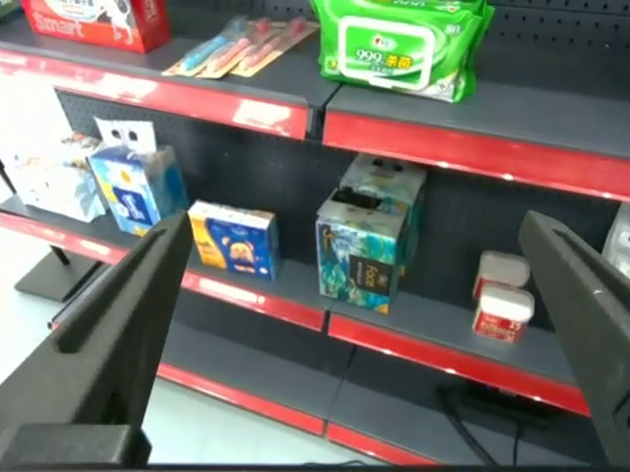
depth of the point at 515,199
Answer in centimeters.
It's roughly 80.4 cm from the lens.
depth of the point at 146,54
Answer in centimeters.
It's roughly 64.0 cm from the lens.
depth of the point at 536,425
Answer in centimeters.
It's roughly 96.7 cm from the lens.
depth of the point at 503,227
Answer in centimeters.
It's roughly 84.3 cm from the lens.
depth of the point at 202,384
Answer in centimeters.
It's roughly 105.3 cm from the lens.
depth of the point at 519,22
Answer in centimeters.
It's roughly 63.0 cm from the lens.
